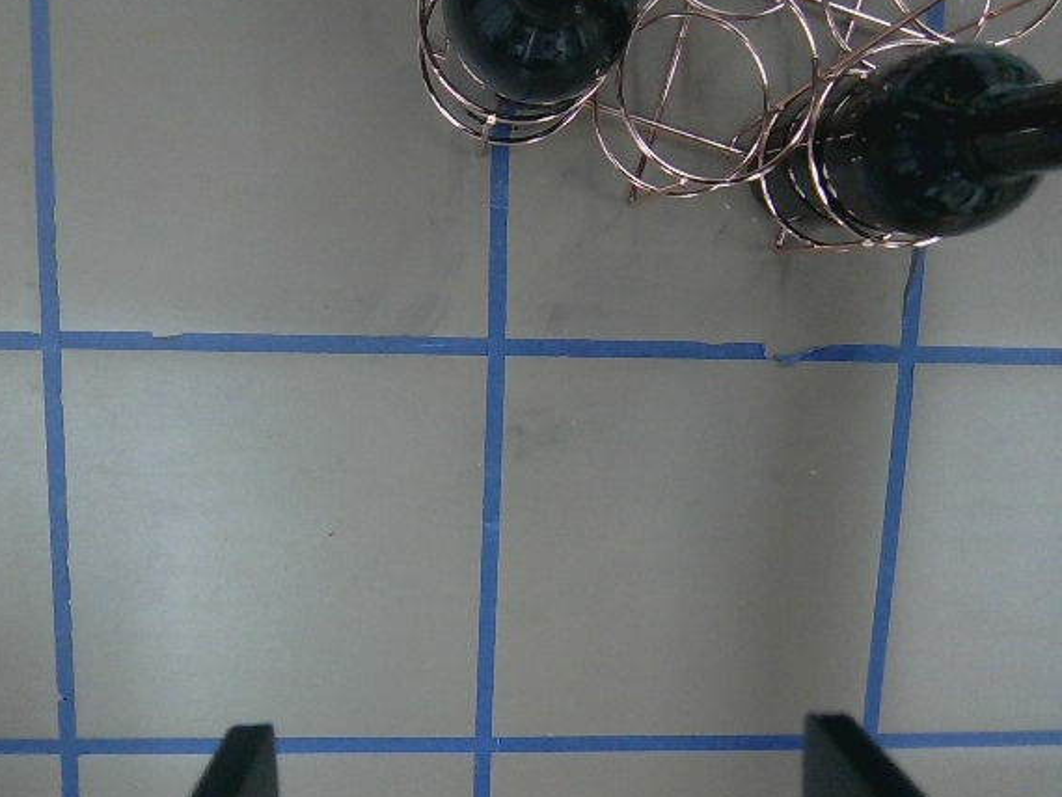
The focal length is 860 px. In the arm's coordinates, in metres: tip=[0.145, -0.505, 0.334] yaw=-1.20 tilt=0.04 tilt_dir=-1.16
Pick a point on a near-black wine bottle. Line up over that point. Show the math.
Near-black wine bottle: at (537, 36)
Where the gripper would land: (470, 468)
Gap right in the image ≈ 0.020 m
Gap up in the image ≈ 0.176 m
Image right, in the arm's axes = (cos(yaw), sin(yaw)) = (cos(-1.20), sin(-1.20)) = (0.362, -0.932)
Image up, in the arm's axes = (-sin(yaw), cos(yaw)) = (0.932, 0.362)
Move = gap right · image right + gap up · image up = 0.020 · (0.362, -0.932) + 0.176 · (0.932, 0.362) = (0.171, 0.045) m
New position = tip + move = (0.145, -0.505) + (0.171, 0.045) = (0.316, -0.460) m
Length of the move = √(0.171² + 0.045²) = 0.177 m
Lined up before the move (within 0.02 m)? 0.177 ≥ 0.02, so no
